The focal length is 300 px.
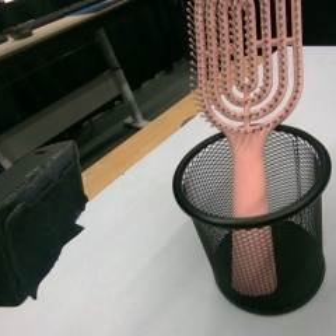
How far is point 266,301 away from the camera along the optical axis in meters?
0.196

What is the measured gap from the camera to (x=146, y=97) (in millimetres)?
2305

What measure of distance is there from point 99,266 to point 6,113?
153.3cm

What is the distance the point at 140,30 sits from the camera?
2.245 m

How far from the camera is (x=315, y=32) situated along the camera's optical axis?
0.532m

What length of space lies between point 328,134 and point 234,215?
198 millimetres

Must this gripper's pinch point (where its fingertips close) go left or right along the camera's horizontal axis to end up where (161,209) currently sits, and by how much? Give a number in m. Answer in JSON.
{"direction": "left", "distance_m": 0.027}

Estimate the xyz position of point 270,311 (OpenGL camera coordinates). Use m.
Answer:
(0.070, -0.098, -0.199)

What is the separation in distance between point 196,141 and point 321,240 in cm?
23.4

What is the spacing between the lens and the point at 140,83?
2.394 metres

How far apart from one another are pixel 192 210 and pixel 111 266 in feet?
0.507

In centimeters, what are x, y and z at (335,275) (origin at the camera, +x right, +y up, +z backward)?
(12.0, -7.7, -20.5)

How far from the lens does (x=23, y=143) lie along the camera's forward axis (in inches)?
64.27

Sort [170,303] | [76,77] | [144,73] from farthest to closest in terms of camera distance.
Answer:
[144,73] → [76,77] → [170,303]

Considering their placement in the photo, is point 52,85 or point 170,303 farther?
point 52,85

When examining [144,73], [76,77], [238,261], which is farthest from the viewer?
[144,73]

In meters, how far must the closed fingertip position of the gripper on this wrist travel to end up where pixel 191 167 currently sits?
0.090

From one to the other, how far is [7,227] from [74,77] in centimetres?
185.5

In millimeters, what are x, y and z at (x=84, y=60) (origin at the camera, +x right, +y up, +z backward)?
(-468, 610, -1783)

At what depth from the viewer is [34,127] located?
1658mm

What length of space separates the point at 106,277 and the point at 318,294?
0.174 m

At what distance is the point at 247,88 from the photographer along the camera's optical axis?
19.4cm

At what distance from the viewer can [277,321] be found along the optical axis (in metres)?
0.196

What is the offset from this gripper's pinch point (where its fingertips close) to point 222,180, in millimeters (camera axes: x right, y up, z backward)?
(19, -7, -113)

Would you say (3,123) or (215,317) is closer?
(215,317)

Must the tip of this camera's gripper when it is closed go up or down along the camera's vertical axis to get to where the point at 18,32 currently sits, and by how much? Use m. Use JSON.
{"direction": "up", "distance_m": 0.515}

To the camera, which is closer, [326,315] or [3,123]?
[326,315]
